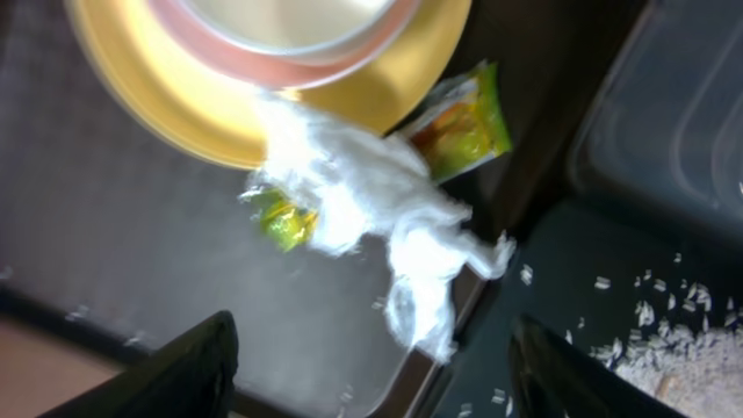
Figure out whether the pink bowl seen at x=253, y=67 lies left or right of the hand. It's left for the pink bowl seen at x=253, y=67.
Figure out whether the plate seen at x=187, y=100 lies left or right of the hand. It's left for the plate seen at x=187, y=100.
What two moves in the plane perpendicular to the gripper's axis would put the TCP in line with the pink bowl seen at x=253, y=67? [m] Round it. It's 0.04 metres left and 0.06 metres up.
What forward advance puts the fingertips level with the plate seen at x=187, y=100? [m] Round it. The plate seen at x=187, y=100: 0.13 metres.
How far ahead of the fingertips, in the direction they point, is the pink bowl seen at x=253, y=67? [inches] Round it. 3 inches along the approach axis.
